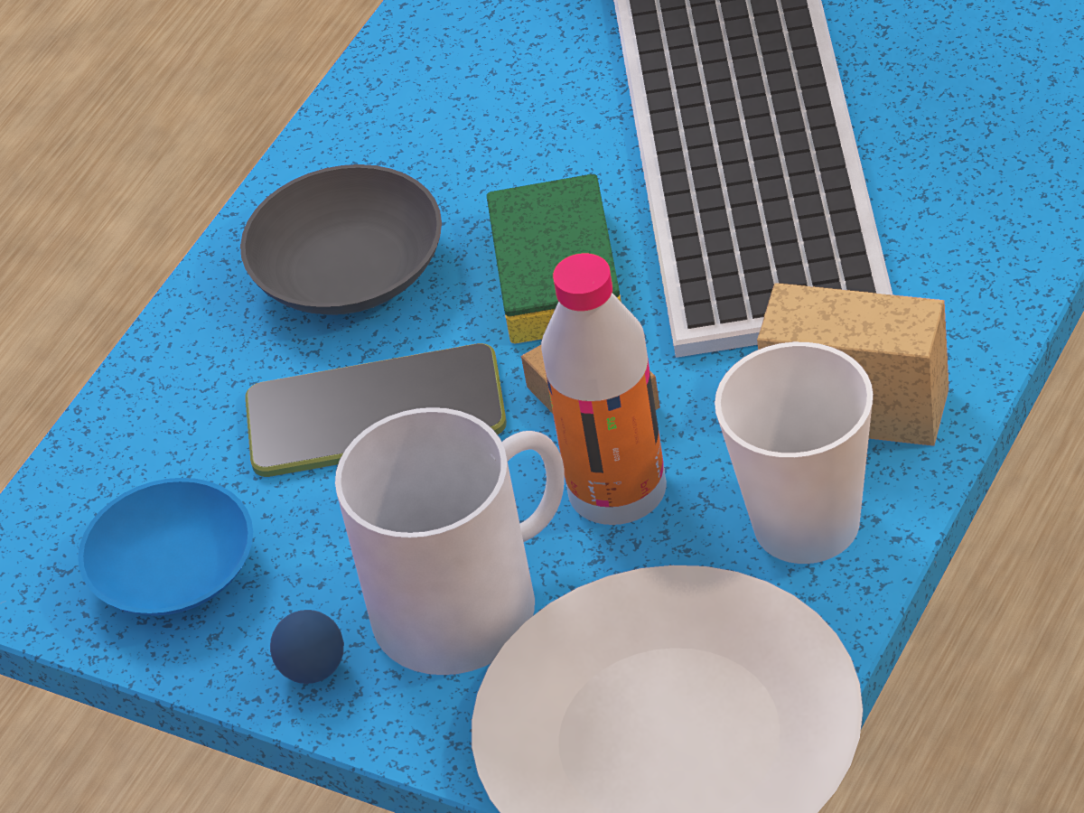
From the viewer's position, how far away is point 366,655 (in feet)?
5.816

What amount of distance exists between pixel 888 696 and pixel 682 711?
3.371 feet

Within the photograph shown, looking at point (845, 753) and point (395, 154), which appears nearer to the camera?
point (845, 753)

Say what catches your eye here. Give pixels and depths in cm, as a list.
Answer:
- box (878,345): 178.2 cm
- keyboard (745,161): 198.1 cm

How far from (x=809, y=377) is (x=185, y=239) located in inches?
60.45

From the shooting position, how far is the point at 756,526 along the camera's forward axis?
1.774 m

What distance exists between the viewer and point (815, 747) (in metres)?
1.677

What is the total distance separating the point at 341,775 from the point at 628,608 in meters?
0.178

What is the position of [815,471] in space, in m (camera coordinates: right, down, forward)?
(0.143, 0.034, 1.709)

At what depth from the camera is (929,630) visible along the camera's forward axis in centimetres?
275.7

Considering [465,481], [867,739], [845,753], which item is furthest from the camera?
[867,739]

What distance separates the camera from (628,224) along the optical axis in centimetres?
197.8

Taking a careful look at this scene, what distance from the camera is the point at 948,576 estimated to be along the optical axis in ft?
9.169

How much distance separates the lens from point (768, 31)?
6.751 ft

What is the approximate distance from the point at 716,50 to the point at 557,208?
17.6cm

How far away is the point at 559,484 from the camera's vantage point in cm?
177.0

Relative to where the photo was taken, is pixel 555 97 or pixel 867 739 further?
pixel 867 739

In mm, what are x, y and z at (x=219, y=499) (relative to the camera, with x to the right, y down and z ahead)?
(-182, 53, 1840)
